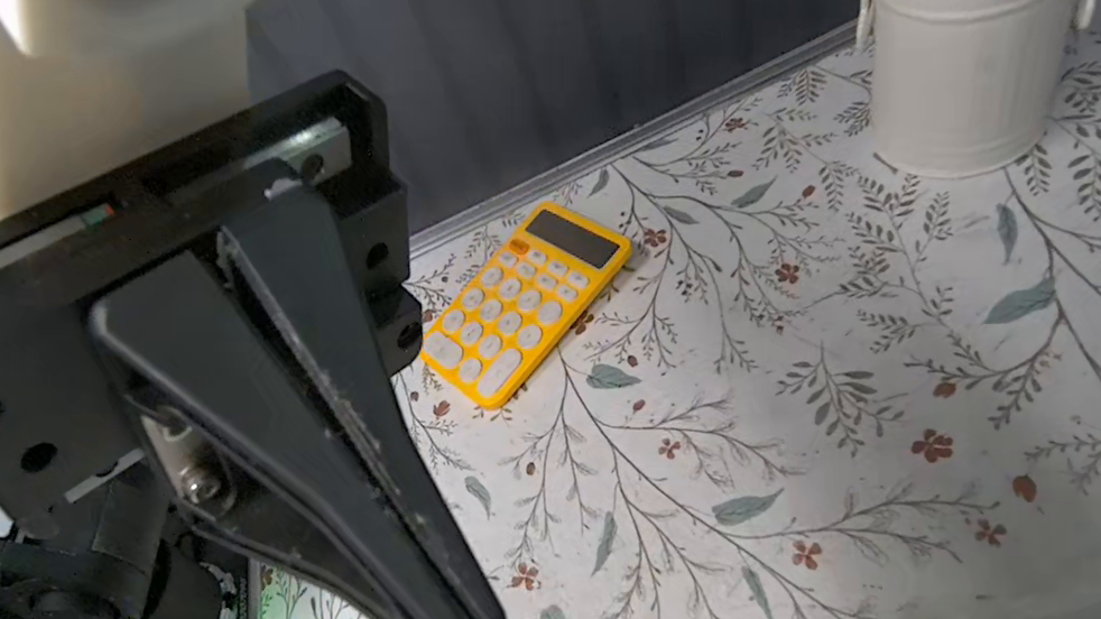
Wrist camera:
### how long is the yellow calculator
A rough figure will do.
0.14 m

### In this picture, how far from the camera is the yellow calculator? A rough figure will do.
0.50 m

